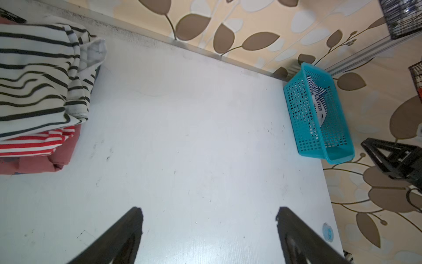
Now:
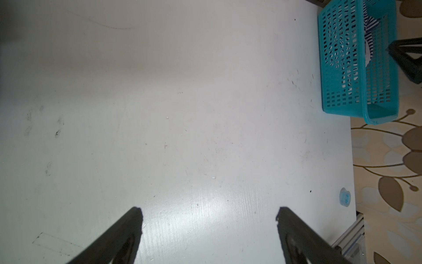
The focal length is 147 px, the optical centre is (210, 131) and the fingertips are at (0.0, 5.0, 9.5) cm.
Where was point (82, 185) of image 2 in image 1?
[116, 196]
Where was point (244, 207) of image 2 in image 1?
[234, 230]
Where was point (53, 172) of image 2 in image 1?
[100, 185]
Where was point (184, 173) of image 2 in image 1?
[187, 194]
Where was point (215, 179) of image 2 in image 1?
[211, 202]
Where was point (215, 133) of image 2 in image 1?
[211, 165]
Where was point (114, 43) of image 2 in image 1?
[149, 104]
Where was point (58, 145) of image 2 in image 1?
[107, 166]
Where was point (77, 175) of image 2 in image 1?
[115, 188]
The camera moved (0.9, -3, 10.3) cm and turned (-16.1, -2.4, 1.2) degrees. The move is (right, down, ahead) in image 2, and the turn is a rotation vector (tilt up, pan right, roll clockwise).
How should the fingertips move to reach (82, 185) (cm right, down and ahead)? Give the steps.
In image 1: (116, 196)
Lens distortion: small
Corrected for the turn = (116, 196) rotated by (16.1, 2.4, -1.2) degrees = (132, 152)
Shift in x = 132 - 82 = 50 px
Pixels from centre = 132 - 210 = -78 px
Depth = (focal length · move right - pixels from centre · move ahead) / shift = (147 · 0.9 - (-78) · 10.3) / 50 = (132.3 - (-803.4)) / 50 = 935.7 / 50 = 18.7 cm
Right of the camera ≈ -16.2 cm
Down from the camera ≈ 6.5 cm
Offset = (right, down, depth) - fingertips = (-16.2, 6.5, 18.7) - (0.0, 5.0, 9.5) = (-16.2, 1.5, 9.2) cm
Between the fingers? no
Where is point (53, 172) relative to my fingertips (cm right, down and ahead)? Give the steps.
In image 1: (100, 185)
Lens distortion: small
Corrected for the turn = (100, 185) rotated by (16.1, 2.4, -1.2) degrees = (116, 143)
Shift in x = 116 - 53 = 63 px
Pixels from centre = 116 - 210 = -94 px
Depth = (focal length · move right - pixels from centre · move ahead) / shift = (147 · 0.9 - (-94) · 10.3) / 63 = (132.3 - (-968.2)) / 63 = 1100.5 / 63 = 17.5 cm
Right of the camera ≈ -18.7 cm
Down from the camera ≈ 4.6 cm
Offset = (right, down, depth) - fingertips = (-18.7, 4.6, 17.5) - (0.0, 5.0, 9.5) = (-18.7, -0.4, 8.0) cm
Between the fingers? no
